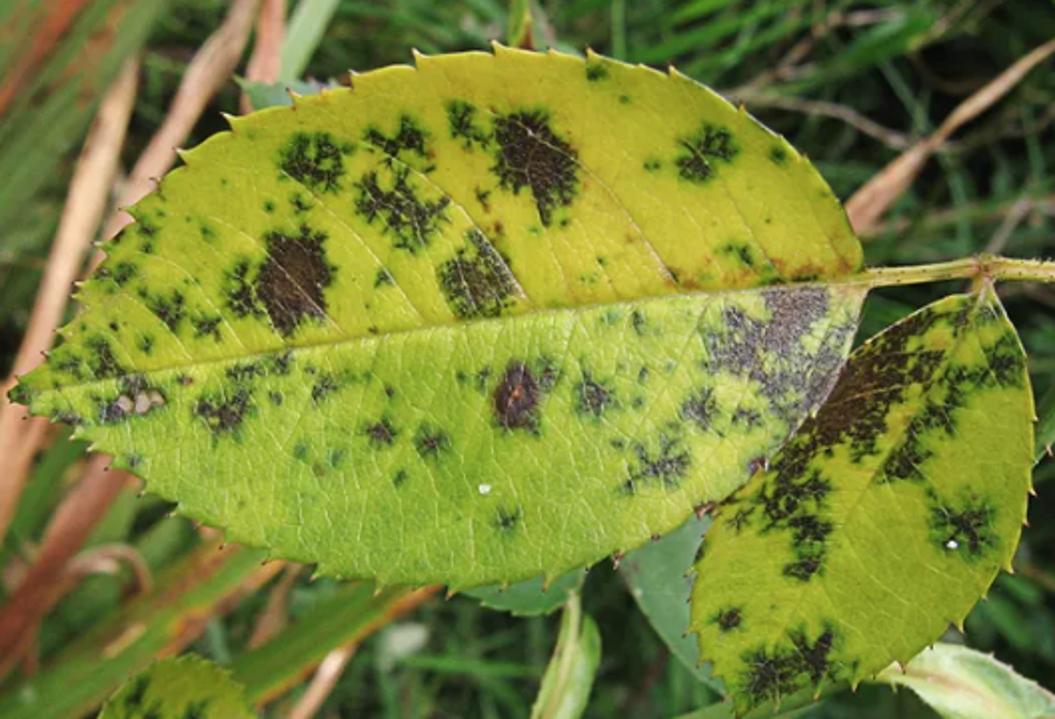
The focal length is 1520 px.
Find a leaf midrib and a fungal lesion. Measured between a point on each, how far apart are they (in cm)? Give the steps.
Leaf midrib: pixel (466, 324), depth ≈ 9.9 cm
Fungal lesion: pixel (536, 160), depth ≈ 9.4 cm
Difference across the image ≈ 1.1 cm
Depth difference = 9.9 − 9.4 = 0.5 cm
Straight-line distance = √(difference across the image² + depth difference²) = √(1.1² + 0.5²) = 1.2 cm
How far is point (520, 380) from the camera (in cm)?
9.6
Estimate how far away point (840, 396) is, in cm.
9.9
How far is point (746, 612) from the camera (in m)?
0.10
